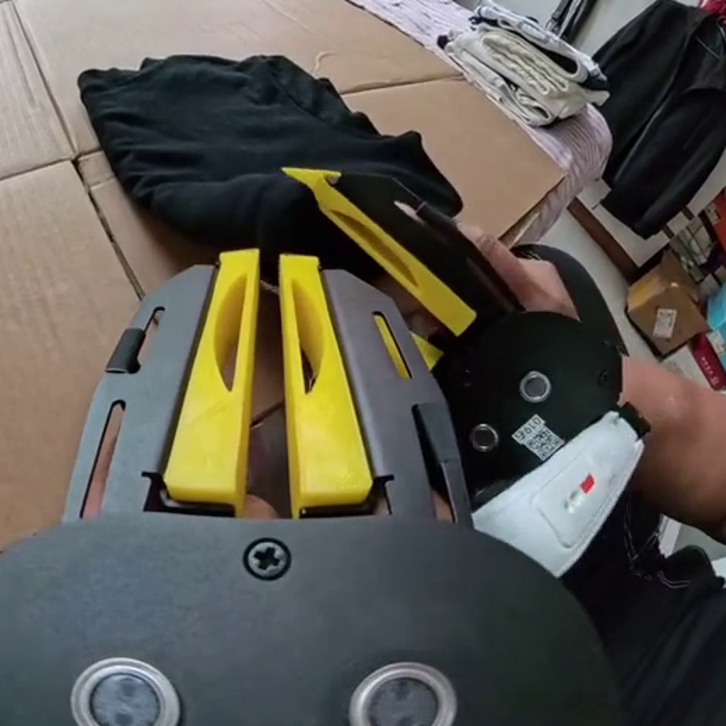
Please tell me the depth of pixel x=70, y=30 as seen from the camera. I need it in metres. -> Looks like 0.33m.
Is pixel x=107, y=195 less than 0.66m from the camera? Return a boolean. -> True
